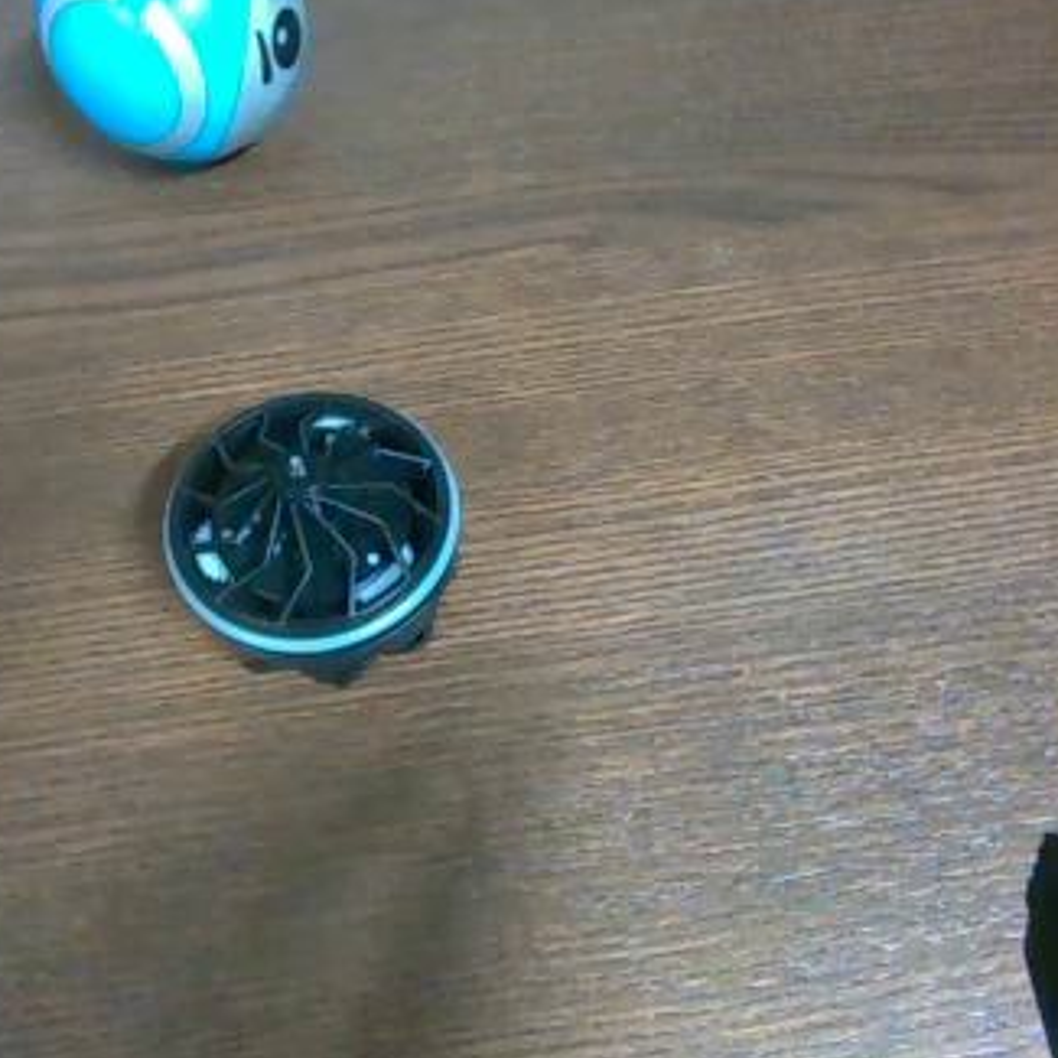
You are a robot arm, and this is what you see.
Q: Sliding a ruler held flat across the picture from its bottom edge upward, which of the black finned disc or the blue ball does the ruler reach first?
A: the black finned disc
Q: Trimming the image upward from its lower edge, which of the black finned disc or the blue ball is the last to be trimmed off?
A: the blue ball
